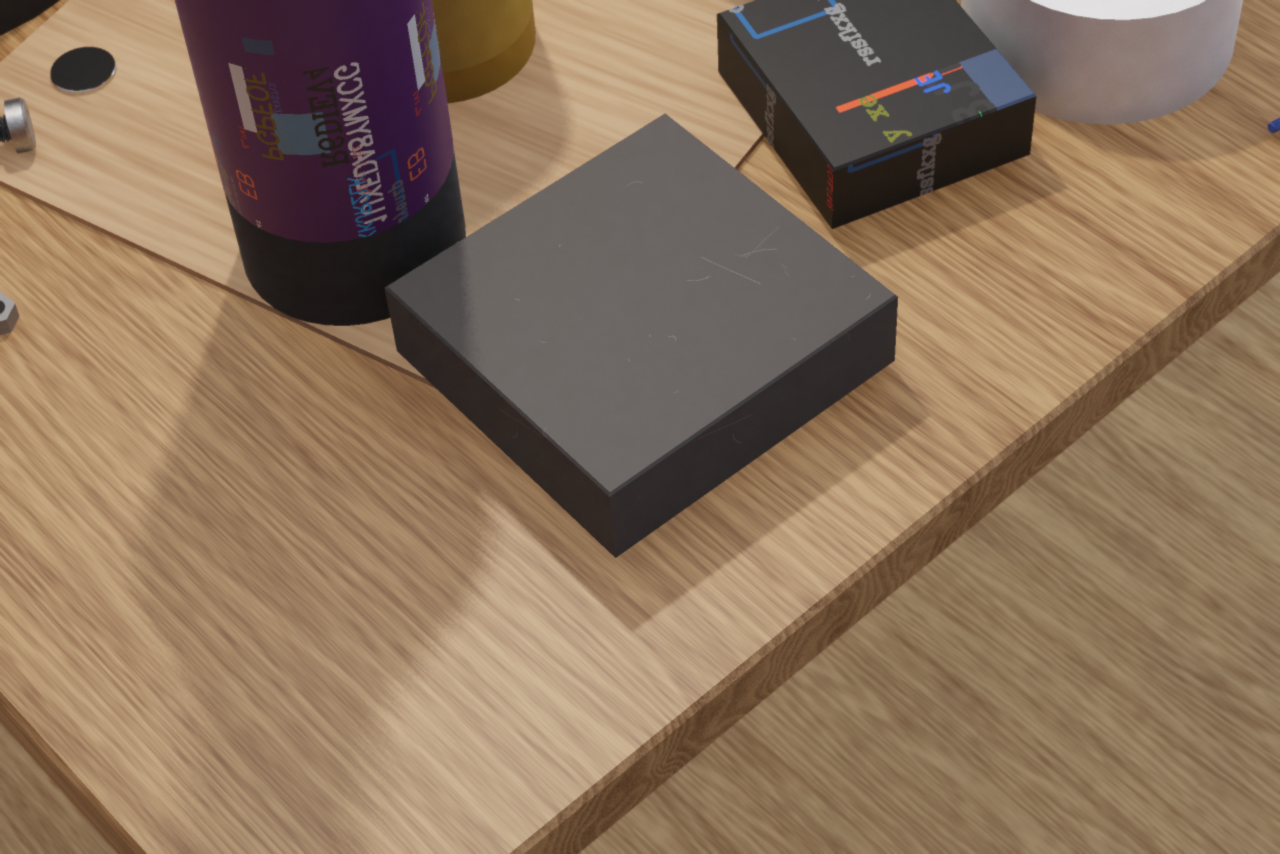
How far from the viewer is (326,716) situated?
70.0cm

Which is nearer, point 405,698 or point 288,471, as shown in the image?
point 405,698

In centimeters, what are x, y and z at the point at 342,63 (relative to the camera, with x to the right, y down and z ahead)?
(-8.7, -10.6, 70.6)

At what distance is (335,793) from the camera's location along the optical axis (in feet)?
2.243

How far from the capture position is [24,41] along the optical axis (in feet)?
2.911

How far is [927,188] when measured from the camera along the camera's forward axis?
81.3cm

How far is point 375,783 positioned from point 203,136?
27.4 cm

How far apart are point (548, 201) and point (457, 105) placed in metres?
0.094

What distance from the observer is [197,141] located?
2.788 ft

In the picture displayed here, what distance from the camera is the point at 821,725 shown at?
5.400ft

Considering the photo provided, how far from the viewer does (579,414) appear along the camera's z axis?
0.721m

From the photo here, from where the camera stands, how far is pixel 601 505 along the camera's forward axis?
71.1 cm

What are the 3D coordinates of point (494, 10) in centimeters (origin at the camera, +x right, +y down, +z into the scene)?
(-5.0, -14.4, 83.3)

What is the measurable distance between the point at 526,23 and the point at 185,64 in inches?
4.99

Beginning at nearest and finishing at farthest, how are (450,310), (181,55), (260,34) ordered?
1. (260,34)
2. (450,310)
3. (181,55)

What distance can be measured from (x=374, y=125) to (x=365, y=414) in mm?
97

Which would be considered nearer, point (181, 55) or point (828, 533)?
point (828, 533)

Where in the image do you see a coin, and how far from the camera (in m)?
[83,70], 0.873 m
